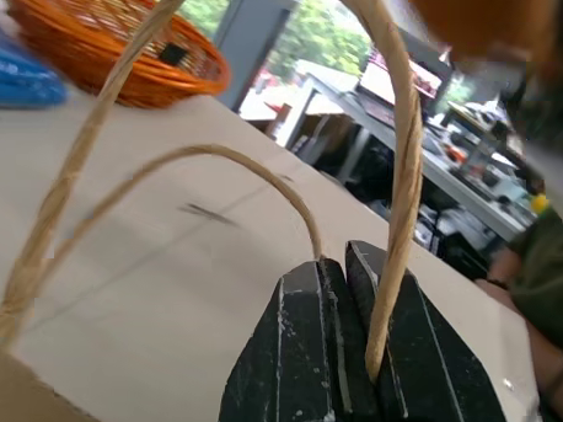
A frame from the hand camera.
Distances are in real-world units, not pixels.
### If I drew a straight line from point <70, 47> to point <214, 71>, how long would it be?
19.9 cm

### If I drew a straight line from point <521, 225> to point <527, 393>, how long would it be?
88.0 cm

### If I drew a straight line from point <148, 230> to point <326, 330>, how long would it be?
35.3 cm

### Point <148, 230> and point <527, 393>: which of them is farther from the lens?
point <527, 393>

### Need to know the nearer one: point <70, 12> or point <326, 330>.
point <326, 330>

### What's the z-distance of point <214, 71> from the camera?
65.0 cm

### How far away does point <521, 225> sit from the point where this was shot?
128.3 cm

